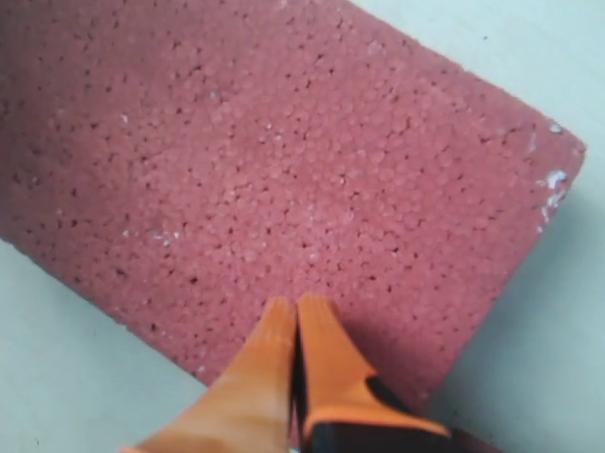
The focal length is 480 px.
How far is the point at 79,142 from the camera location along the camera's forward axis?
0.153 metres

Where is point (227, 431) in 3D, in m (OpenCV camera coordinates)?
(-0.010, 0.027, 0.065)

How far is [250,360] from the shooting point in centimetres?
8.6

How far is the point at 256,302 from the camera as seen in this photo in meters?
0.146

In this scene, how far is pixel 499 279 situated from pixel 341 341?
6.3 cm

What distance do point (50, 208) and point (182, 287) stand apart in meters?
0.050

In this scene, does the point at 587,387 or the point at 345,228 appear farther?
the point at 587,387

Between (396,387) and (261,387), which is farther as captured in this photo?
(396,387)

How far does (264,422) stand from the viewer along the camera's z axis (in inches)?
2.67

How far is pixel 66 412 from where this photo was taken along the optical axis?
0.214m

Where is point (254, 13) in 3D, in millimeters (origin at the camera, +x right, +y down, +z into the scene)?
(-14, -63, 141)

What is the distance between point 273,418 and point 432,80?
0.102 m

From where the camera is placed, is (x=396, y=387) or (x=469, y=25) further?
(x=469, y=25)

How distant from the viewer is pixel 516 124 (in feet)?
0.431

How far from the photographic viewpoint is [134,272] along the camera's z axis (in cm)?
15.2

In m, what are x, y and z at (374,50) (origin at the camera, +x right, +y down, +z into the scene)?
(0.021, -0.050, 0.136)

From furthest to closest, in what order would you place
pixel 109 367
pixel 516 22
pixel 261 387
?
pixel 109 367 > pixel 516 22 > pixel 261 387

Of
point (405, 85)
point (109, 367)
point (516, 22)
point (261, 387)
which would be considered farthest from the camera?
point (109, 367)

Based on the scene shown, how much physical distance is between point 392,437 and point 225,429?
0.86 inches

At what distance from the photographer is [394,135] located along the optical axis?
0.137 metres

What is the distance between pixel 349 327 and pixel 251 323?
0.029 metres

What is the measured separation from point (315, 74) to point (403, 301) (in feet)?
0.231

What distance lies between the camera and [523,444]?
7.20 inches
